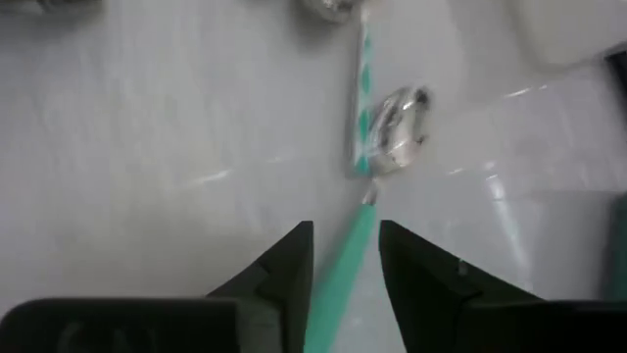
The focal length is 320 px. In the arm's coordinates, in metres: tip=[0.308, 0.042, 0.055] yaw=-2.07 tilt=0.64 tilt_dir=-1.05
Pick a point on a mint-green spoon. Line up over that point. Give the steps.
Mint-green spoon: pixel (338, 270)
Going straight down, the gripper lands at: (291, 232)
Offset right in the picture ~ 0.021 m
Offset up in the picture ~ -0.018 m
Picture right, in the arm's axes = (cos(yaw), sin(yaw)) = (cos(-2.07), sin(-2.07)) = (-0.479, -0.878)
Picture up, in the arm's axes = (-sin(yaw), cos(yaw)) = (0.878, -0.479)
Move = offset right * picture right + offset up * picture up = 0.021 * (-0.479, -0.878) + (-0.018) * (0.878, -0.479) = (-0.026, -0.010) m
New position = tip + move = (0.308, 0.042) + (-0.026, -0.010) = (0.282, 0.032) m
Length of the move = sqrt((-0.026)**2 + (-0.010)**2) = 0.028 m
Lined up already (within 0.02 m)? 0.028 >= 0.02, so no
